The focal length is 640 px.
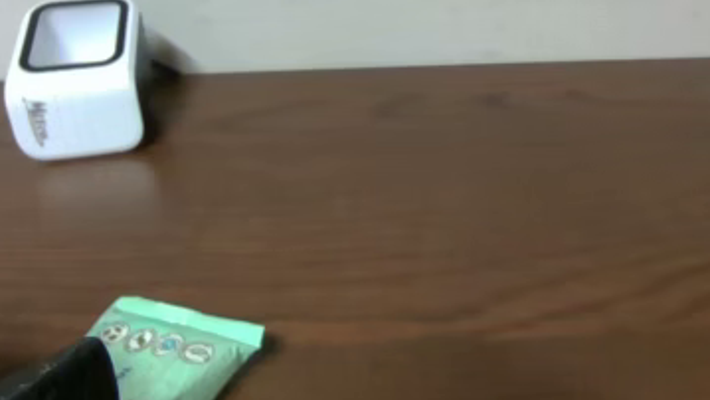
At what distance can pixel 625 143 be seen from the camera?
46.2cm

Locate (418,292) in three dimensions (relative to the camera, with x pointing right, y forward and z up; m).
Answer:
(0.036, 0.351, -0.050)

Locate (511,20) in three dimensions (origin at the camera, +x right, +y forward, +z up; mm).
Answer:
(148, 582, 168)

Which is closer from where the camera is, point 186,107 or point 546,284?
point 546,284

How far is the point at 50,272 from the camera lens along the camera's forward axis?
0.394m

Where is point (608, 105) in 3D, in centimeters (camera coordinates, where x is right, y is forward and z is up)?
(21.2, 51.2, 7.8)

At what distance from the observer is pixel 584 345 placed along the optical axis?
0.310m

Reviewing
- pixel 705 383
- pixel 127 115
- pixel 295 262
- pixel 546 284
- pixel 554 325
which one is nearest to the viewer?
pixel 705 383

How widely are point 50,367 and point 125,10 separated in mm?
486

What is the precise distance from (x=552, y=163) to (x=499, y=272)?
4.93 inches

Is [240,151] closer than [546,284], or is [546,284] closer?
[546,284]

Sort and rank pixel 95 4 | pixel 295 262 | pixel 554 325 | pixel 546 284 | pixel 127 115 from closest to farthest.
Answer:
pixel 554 325
pixel 546 284
pixel 295 262
pixel 127 115
pixel 95 4

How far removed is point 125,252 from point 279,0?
0.287 m

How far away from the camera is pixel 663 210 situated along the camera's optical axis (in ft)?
1.279

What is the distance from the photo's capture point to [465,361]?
1.016 feet

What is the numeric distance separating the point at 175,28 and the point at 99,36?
0.109 metres

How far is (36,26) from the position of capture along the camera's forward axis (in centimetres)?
51.3

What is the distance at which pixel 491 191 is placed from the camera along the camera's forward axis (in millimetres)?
424

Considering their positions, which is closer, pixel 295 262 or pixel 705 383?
pixel 705 383

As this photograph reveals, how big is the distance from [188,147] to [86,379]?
0.427 m

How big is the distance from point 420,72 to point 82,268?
0.332 metres

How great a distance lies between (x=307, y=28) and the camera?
0.599m

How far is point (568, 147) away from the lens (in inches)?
18.21
